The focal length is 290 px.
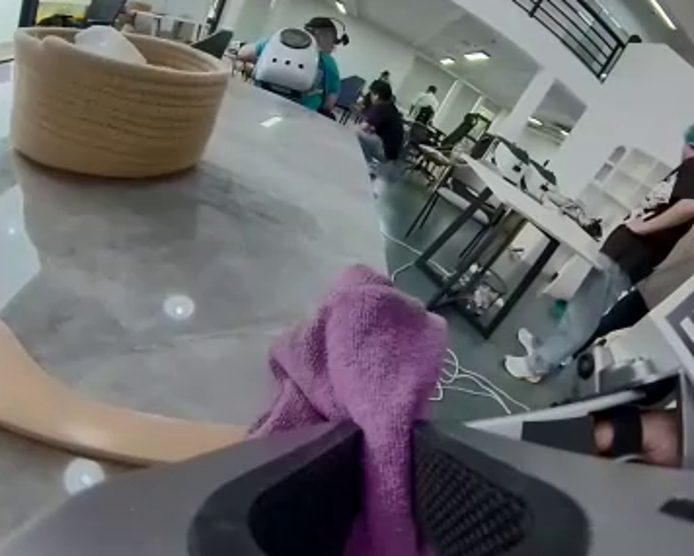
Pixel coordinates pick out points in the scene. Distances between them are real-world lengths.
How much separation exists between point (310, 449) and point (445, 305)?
1760mm

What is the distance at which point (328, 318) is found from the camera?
110mm

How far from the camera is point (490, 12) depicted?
293.2 cm

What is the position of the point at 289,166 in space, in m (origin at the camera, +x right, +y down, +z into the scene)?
(-0.074, -0.140, 0.359)

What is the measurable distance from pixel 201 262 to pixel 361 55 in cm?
654.8

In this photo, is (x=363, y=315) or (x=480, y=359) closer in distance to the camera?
(x=363, y=315)

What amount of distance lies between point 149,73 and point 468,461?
0.849 ft

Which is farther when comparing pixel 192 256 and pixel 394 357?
pixel 192 256

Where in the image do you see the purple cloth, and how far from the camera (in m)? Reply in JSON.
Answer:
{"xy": [351, 361], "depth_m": 0.101}

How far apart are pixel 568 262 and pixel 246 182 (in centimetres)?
347.9

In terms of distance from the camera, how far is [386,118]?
103.19 inches

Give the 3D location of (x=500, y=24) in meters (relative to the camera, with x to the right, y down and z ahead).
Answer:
(2.031, -3.560, 3.002)

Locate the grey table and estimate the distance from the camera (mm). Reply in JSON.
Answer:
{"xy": [147, 266], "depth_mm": 163}

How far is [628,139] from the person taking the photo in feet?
8.157

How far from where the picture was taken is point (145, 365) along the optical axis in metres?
0.122

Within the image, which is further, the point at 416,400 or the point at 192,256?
the point at 192,256

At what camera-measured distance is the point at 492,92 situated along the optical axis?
4568mm

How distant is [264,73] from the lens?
4.387ft

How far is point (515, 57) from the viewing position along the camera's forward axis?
11.813ft
